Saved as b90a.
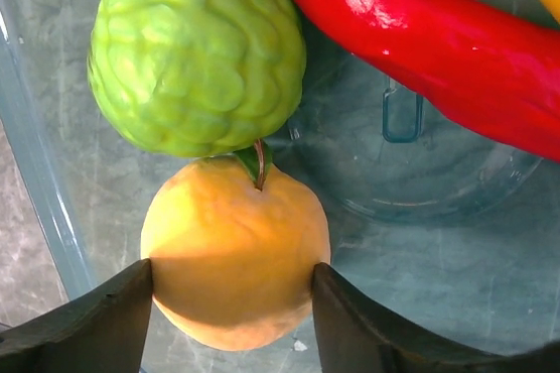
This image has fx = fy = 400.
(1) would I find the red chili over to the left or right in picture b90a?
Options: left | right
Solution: right
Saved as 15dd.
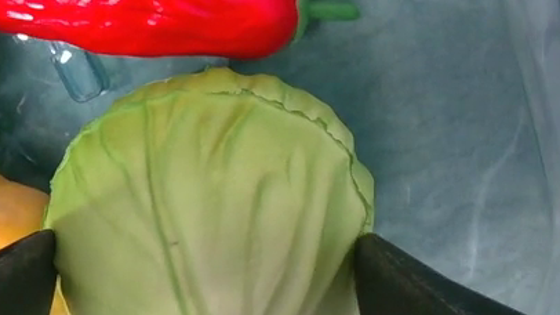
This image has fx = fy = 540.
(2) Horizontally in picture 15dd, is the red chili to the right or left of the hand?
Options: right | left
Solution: left
